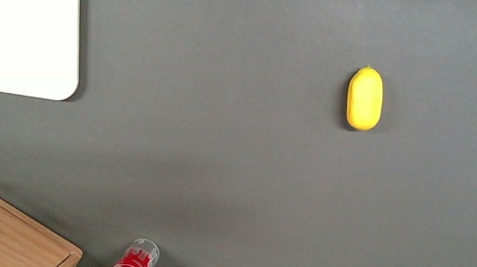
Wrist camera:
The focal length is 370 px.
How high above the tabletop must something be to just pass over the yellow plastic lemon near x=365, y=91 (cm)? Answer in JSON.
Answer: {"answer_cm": 5.1}
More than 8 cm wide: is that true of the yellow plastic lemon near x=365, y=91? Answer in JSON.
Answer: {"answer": false}
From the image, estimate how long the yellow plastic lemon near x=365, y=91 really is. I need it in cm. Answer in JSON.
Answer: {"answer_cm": 8.4}
